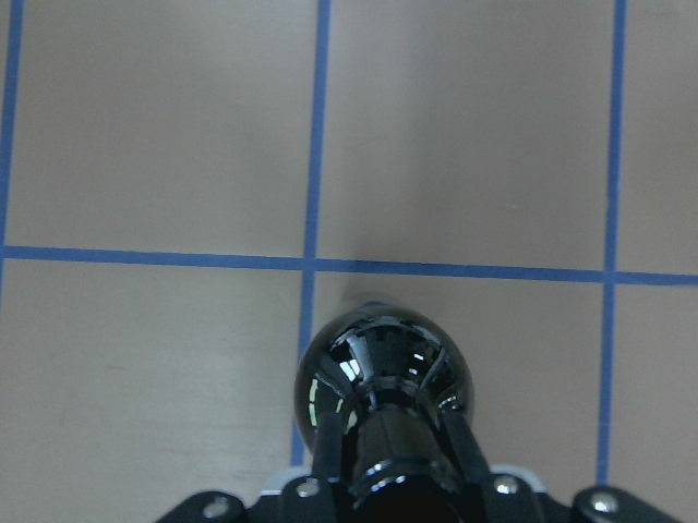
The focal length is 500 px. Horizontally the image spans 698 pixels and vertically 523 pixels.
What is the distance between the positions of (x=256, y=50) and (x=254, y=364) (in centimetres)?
24.8

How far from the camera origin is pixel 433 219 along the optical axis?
1.320 feet

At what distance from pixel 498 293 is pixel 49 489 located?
14.97 inches

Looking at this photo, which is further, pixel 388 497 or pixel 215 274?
pixel 215 274

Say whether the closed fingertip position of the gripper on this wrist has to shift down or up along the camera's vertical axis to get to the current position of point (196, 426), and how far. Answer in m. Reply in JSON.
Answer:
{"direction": "down", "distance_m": 0.070}

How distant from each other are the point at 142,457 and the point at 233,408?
0.079 meters

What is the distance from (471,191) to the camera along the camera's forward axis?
404 mm

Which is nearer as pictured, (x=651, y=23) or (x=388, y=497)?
(x=388, y=497)

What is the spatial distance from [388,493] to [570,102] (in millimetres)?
385

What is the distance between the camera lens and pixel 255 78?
1.310ft

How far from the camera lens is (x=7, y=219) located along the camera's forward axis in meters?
0.389

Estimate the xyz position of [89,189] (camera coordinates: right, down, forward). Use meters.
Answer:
(-0.205, -0.056, 0.392)

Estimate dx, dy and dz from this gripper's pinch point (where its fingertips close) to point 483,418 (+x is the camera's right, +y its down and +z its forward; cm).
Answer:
(9.1, 6.7, 24.0)

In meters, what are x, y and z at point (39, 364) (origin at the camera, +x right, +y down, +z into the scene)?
(-0.241, 0.080, 0.387)

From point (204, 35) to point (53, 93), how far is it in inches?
4.94

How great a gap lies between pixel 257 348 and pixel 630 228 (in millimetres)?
315

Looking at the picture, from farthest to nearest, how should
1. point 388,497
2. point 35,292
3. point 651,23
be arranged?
1. point 651,23
2. point 35,292
3. point 388,497

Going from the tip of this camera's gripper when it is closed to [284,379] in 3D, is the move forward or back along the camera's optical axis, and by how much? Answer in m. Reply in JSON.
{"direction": "forward", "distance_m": 0.234}

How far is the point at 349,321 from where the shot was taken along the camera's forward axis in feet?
0.669

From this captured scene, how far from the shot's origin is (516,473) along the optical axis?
118 millimetres

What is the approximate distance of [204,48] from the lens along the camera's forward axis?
1.307ft

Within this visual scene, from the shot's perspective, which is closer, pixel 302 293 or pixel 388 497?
pixel 388 497

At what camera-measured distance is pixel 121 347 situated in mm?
390

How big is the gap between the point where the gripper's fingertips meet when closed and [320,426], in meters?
0.027

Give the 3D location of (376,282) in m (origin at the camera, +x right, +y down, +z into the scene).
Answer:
(0.018, 0.018, 0.399)

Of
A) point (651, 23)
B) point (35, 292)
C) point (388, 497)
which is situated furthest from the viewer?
point (651, 23)

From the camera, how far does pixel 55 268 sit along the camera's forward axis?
0.389m
